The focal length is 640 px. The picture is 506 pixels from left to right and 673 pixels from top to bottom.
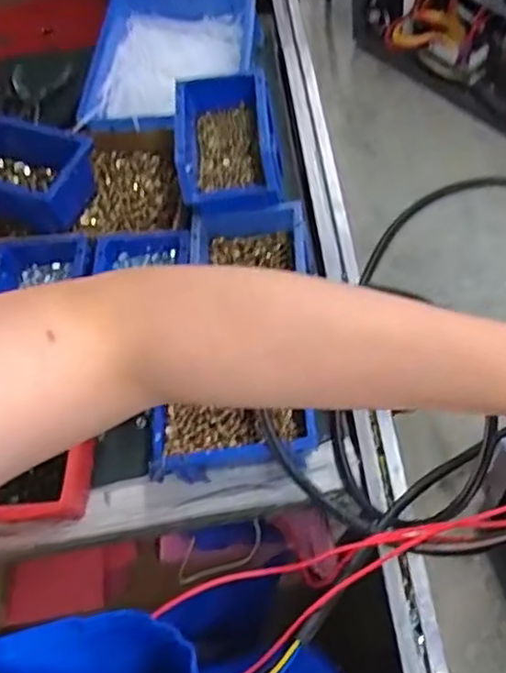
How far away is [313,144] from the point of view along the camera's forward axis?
0.884 m

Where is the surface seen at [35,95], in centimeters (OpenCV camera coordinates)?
(-29.9, -34.1, 97.0)

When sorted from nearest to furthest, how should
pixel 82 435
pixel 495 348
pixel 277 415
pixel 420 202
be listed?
1. pixel 495 348
2. pixel 82 435
3. pixel 277 415
4. pixel 420 202

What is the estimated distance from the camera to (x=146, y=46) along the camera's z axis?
94.6cm

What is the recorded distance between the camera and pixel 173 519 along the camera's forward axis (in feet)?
2.042

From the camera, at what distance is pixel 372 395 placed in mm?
285

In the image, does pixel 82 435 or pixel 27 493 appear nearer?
pixel 82 435

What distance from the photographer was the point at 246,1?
91.8 centimetres

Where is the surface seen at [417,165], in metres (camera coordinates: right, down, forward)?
(0.220, -0.227, 0.826)

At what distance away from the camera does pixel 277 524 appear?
0.748m

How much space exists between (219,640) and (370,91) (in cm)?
75.2

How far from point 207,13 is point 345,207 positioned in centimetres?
36.2

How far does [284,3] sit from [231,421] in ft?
2.446

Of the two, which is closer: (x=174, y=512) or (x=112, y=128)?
(x=174, y=512)

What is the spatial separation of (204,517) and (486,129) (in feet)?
1.990

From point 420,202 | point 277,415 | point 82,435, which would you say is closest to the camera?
point 82,435

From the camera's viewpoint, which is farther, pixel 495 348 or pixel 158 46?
pixel 158 46

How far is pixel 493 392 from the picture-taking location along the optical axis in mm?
261

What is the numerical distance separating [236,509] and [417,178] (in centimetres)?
48.2

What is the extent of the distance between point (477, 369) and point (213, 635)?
50.7 centimetres

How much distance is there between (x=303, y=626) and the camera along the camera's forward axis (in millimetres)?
479

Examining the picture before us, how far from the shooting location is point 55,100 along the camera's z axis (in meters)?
0.971

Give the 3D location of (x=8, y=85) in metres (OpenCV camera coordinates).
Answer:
(-0.341, -0.360, 0.990)
